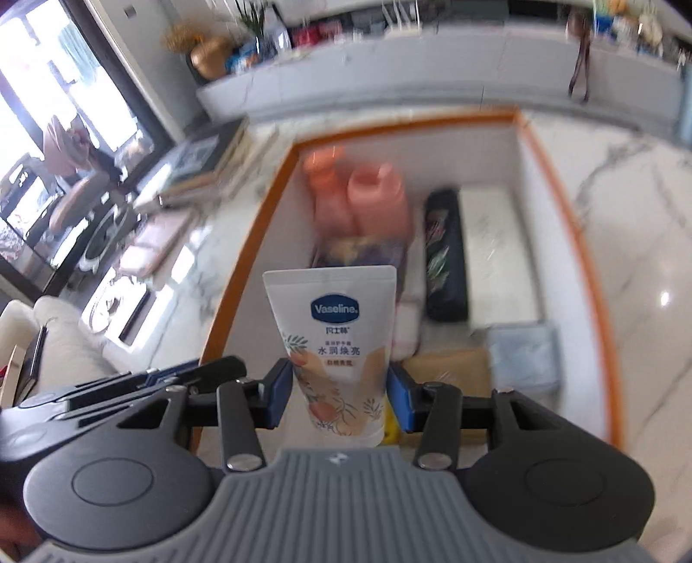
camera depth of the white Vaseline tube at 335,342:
4.5 inches
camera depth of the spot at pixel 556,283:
7.0 inches
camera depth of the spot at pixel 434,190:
11.8 inches
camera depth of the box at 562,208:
6.0 inches
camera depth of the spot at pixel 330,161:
10.6 inches
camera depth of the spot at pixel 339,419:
5.3 inches
